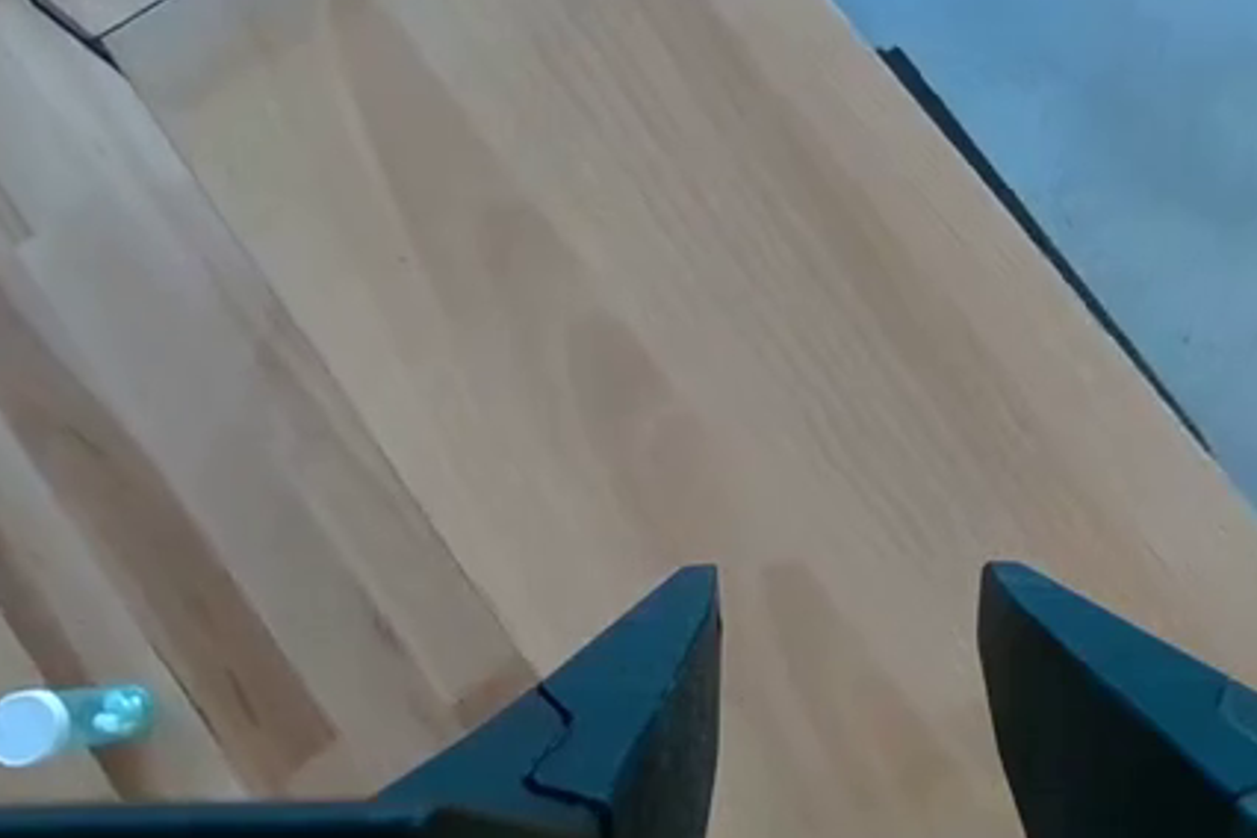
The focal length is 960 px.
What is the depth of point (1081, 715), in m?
0.080
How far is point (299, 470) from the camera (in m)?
0.427
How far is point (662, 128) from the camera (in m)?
0.296
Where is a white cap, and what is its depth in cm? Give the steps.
Location: (30, 721)
Edges: (26, 691), (26, 765)
Apparent span = 765 - 691 = 74 px
True span ≈ 2.6 cm
Distance = focal length · true span / apparent span = 960 · 2.6 / 74 = 33.7 cm
